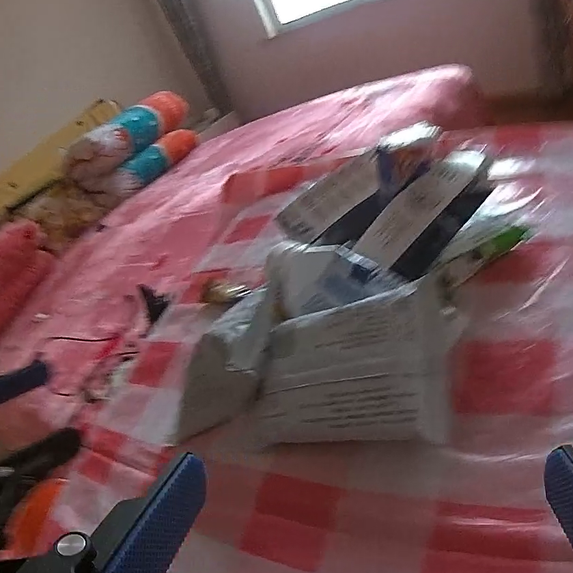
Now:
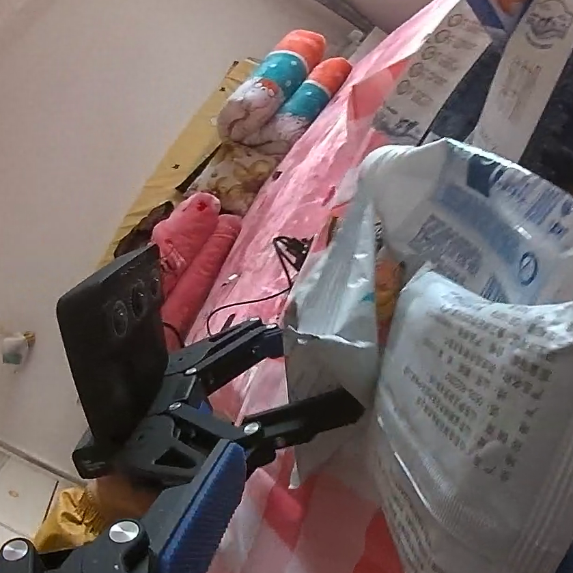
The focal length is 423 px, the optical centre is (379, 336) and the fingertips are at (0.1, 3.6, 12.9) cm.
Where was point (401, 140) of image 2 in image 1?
[297, 237]
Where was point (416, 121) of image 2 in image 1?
[312, 227]
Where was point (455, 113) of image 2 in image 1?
[340, 228]
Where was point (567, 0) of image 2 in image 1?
[439, 190]
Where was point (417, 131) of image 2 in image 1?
[312, 234]
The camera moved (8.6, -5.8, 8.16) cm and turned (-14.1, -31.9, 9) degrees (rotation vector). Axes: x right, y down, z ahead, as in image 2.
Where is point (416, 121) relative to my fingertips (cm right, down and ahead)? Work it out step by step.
Same point in image 1: (312, 227)
Lens distortion: too large to triangulate
Depth by eye ≈ 26.2 cm
Right of the camera ≈ 2.6 cm
Down from the camera ≈ -14.7 cm
Offset = (right, down, depth) - fingertips = (2.6, -14.7, 26.2) - (0.1, 3.6, 12.9) = (2.5, -18.3, 13.3) cm
Between the fingers? no
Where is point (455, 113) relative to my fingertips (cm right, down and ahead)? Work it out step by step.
Same point in image 1: (340, 228)
Lens distortion: too large to triangulate
Depth by eye ≈ 24.3 cm
Right of the camera ≈ 5.0 cm
Down from the camera ≈ -14.5 cm
Offset = (right, down, depth) - fingertips = (5.0, -14.5, 24.3) - (0.1, 3.6, 12.9) = (4.9, -18.1, 11.4) cm
Between the fingers? no
